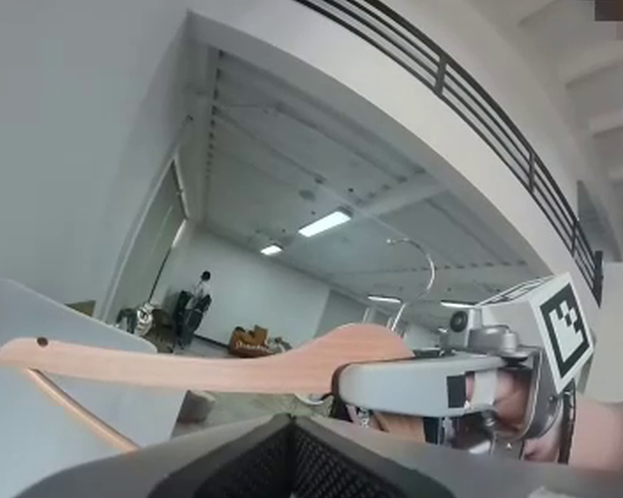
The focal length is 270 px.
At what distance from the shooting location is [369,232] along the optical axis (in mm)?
3962

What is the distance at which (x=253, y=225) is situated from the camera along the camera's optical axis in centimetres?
512.6

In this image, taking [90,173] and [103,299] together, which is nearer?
[90,173]

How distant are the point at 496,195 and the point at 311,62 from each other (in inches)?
68.11

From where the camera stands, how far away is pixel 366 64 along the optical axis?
153.9 centimetres

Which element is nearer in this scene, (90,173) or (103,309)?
(90,173)

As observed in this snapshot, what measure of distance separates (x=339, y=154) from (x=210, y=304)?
371.8 centimetres

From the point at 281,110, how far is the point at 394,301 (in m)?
4.568

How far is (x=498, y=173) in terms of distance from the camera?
2.057m

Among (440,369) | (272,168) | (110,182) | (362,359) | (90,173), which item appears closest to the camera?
(440,369)

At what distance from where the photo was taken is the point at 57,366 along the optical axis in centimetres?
11.3

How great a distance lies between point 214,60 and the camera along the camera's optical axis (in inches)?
66.28

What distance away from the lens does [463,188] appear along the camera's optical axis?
193.1cm

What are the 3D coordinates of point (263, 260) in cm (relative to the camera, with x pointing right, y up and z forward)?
(-94.7, -21.8, 523.9)

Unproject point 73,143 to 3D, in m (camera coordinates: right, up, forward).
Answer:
(-0.908, 0.448, 0.797)

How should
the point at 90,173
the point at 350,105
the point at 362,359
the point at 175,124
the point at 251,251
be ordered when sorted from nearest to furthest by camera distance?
the point at 362,359
the point at 90,173
the point at 350,105
the point at 175,124
the point at 251,251

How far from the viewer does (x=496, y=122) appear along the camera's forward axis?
2285 millimetres

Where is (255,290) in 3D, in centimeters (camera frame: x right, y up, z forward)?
(-111.0, -80.6, 509.8)

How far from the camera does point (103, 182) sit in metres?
1.181

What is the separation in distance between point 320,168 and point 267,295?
309.5 centimetres

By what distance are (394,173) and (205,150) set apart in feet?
7.191

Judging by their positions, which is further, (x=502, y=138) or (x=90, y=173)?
(x=502, y=138)

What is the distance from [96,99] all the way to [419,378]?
1329mm
